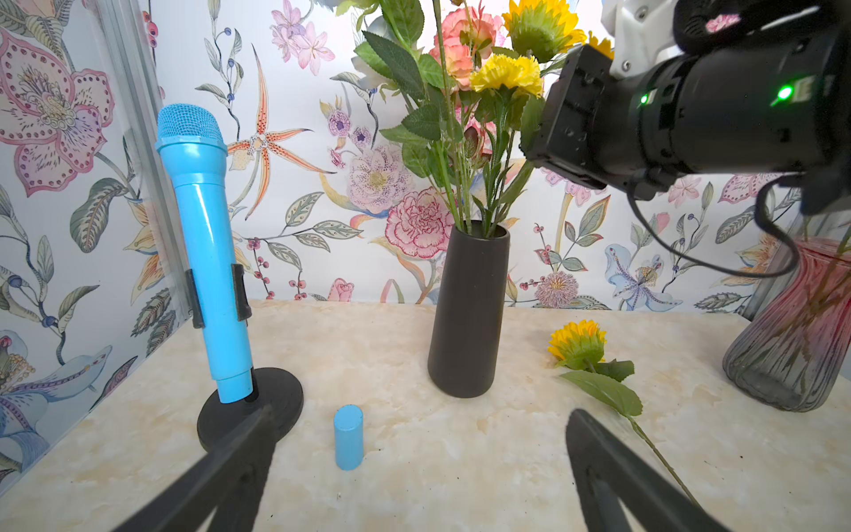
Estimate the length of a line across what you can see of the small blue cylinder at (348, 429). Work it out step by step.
Actual size ~ 6.5 cm
Endpoints: (348, 405), (349, 470)
Size in pixels = sqrt((349 - 348)**2 + (470 - 405)**2) = 65 px
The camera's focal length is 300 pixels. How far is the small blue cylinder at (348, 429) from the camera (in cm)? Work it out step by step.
Distance = focal length * actual size / size in pixels = 300 * 6.5 / 65 = 30.0 cm
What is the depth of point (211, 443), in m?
0.314
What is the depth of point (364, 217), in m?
0.549
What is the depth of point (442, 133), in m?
0.317
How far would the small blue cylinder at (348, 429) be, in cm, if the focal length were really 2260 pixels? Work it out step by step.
Distance = focal length * actual size / size in pixels = 2260 * 6.5 / 65 = 226.0 cm
